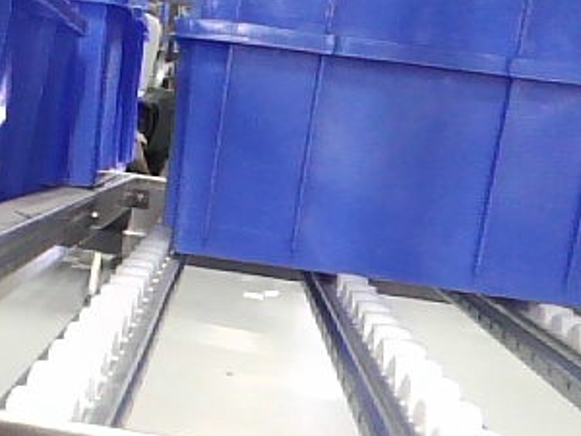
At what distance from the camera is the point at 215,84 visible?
2.347 feet

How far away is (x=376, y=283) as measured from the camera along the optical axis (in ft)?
2.705

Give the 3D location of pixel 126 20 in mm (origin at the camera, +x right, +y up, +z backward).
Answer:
(-156, 189, -915)

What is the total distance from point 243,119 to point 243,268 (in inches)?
5.90

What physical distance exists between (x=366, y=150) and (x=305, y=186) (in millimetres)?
55

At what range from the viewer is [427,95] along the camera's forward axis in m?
0.700

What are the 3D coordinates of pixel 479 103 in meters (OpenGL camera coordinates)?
(0.130, 0.079, -0.699)

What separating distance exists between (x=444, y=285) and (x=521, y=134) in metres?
0.129

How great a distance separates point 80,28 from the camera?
80.5cm

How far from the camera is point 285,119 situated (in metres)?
0.699

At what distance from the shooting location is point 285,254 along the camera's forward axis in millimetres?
758

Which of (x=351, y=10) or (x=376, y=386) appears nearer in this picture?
(x=376, y=386)

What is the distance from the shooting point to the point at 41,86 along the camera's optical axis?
715 mm

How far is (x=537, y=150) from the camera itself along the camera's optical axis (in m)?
0.708

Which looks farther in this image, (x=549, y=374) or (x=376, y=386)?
(x=549, y=374)

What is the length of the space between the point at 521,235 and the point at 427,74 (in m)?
0.140

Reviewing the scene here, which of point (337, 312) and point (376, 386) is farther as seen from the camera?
point (337, 312)

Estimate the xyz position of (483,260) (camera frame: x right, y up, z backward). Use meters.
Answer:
(0.146, -0.033, -0.757)

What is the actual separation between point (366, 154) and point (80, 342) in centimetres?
36.6

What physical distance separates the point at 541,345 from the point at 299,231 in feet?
0.636

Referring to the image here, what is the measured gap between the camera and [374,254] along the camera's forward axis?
0.754m
